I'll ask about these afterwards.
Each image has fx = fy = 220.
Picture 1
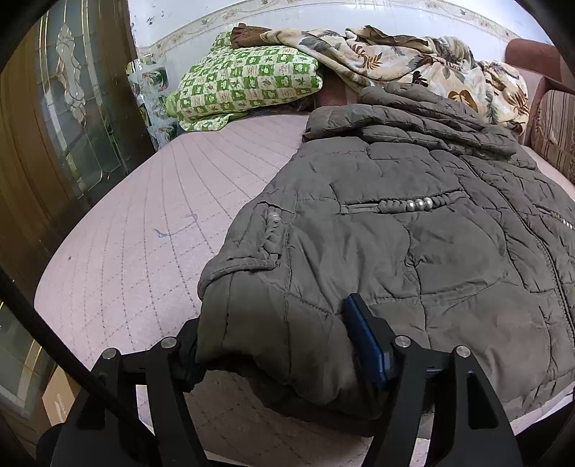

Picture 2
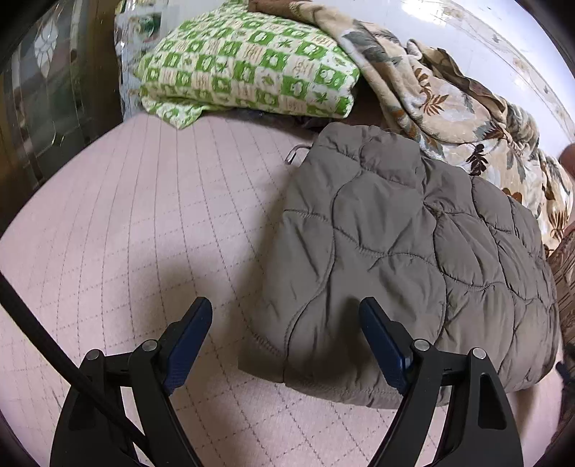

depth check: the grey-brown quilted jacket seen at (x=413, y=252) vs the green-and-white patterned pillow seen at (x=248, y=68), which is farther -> the green-and-white patterned pillow
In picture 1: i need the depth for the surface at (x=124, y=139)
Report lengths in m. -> 0.748 m
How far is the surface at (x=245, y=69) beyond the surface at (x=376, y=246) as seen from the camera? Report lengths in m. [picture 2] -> 0.144 m
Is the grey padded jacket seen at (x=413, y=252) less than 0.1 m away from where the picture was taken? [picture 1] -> no
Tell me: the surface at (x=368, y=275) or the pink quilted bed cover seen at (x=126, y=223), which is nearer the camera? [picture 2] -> the surface at (x=368, y=275)
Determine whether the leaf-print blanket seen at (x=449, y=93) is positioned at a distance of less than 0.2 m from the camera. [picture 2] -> no
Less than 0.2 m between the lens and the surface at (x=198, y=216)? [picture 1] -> no
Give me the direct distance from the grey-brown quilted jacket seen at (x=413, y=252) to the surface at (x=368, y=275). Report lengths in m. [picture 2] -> 0.042 m
